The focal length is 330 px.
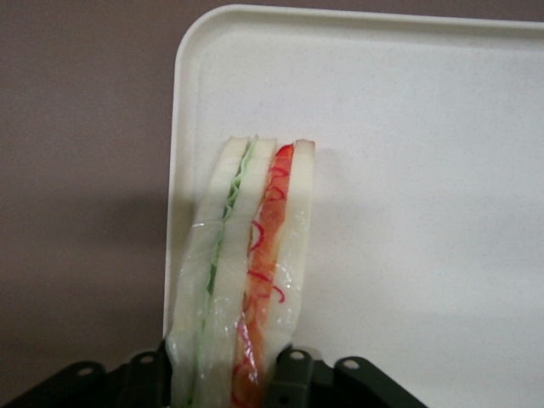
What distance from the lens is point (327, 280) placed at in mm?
204

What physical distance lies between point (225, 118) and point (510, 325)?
21.4 centimetres

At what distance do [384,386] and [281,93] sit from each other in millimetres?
157

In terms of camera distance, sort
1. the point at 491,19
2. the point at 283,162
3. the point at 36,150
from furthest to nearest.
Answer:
the point at 36,150 → the point at 491,19 → the point at 283,162

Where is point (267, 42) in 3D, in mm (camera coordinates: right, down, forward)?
(-4, -97, 192)

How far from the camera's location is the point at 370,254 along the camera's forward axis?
0.659ft

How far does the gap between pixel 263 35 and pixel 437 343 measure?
21.5 cm

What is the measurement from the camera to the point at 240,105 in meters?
0.196

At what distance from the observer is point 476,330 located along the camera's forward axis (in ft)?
0.661

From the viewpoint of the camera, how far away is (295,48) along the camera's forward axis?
0.627ft

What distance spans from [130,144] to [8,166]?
0.083 meters

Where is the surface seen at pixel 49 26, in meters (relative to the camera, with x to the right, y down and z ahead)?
(-0.138, -0.111, 0.201)

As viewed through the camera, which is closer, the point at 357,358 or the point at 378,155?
the point at 357,358

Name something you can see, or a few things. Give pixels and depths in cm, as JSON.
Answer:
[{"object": "tray", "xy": [425, 170], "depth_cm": 19.4}]

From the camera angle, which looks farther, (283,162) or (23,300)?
(23,300)

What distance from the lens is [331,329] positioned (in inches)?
8.16

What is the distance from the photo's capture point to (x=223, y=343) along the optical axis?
0.377 feet

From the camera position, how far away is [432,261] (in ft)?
0.652
